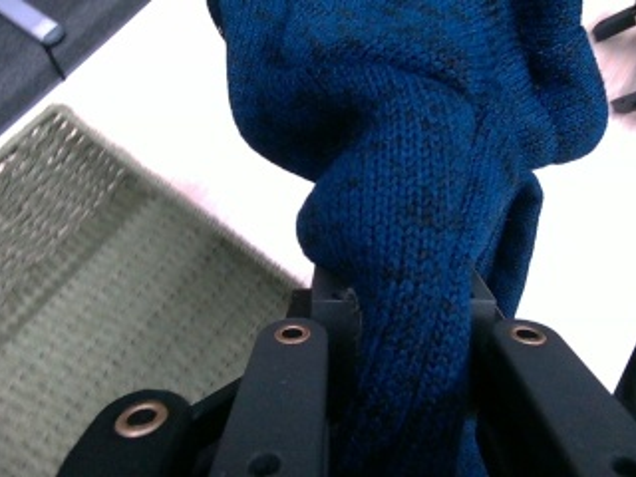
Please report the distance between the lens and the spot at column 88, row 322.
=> The range from the camera to the spot at column 88, row 322 is 37.6 centimeters.
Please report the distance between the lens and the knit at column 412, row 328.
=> The range from the camera to the knit at column 412, row 328 is 7.5 centimeters.
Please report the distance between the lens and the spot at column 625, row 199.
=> The range from the camera to the spot at column 625, row 199 is 40.1 centimeters.
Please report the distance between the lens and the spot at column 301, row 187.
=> The range from the camera to the spot at column 301, row 187 is 41.5 centimeters.
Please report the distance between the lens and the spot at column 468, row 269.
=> The range from the camera to the spot at column 468, row 269 is 7.9 centimeters.
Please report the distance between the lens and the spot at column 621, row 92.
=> The range from the camera to the spot at column 621, row 92 is 43.7 centimeters.
